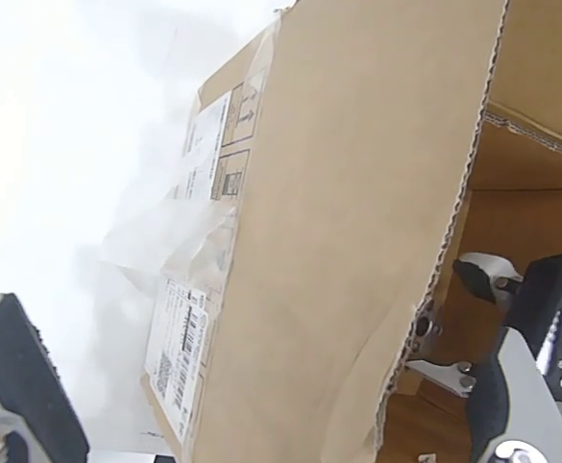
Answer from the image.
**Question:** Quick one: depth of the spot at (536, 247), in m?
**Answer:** Estimated at 0.412 m.

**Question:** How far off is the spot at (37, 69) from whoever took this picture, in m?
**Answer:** Approximately 0.324 m.

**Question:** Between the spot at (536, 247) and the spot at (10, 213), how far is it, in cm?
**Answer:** I get 42.7 cm.

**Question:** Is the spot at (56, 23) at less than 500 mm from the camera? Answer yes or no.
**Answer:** Yes.

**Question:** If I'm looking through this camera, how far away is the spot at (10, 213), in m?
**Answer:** About 0.316 m from the camera.

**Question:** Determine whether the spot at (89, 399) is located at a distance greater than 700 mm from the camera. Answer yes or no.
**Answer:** No.

